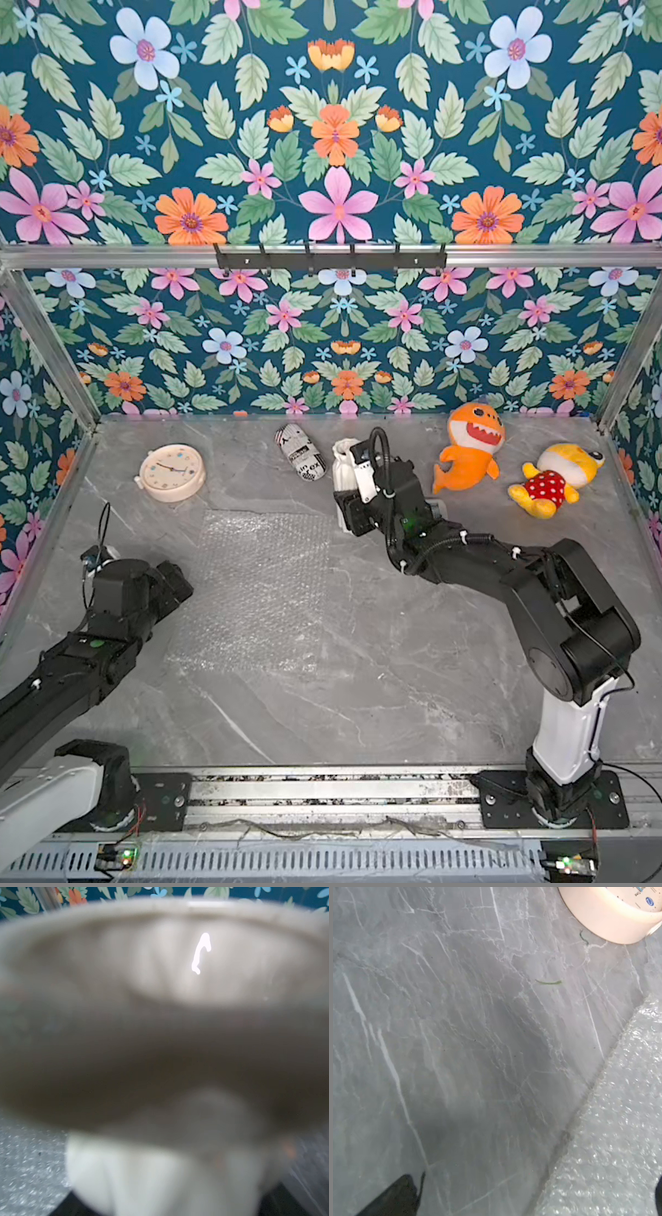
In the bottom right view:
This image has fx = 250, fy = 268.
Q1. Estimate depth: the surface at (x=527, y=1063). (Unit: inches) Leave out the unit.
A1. 7.0

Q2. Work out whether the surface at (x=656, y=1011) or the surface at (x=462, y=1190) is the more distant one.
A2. surface at (x=656, y=1011)

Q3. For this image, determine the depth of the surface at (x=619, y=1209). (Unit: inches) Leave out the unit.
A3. 6.3

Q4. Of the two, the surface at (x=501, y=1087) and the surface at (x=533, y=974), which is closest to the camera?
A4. surface at (x=501, y=1087)

